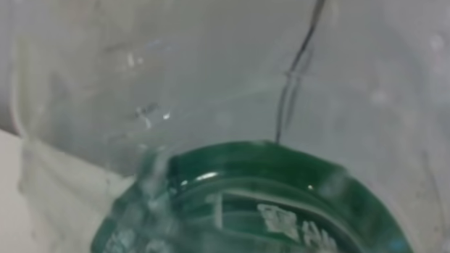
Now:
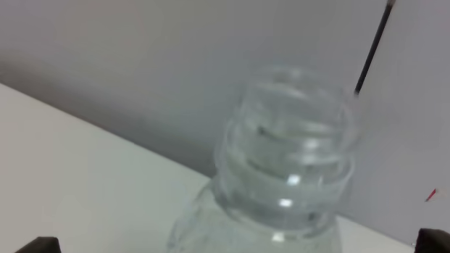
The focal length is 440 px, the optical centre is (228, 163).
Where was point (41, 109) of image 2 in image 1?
out of view
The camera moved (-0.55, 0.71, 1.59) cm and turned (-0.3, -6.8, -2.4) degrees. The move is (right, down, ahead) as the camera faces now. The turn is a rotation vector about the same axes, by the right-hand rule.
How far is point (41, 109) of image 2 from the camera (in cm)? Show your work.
Same point in image 1: out of view, so can't triangulate
Estimated depth: about 38.9 cm
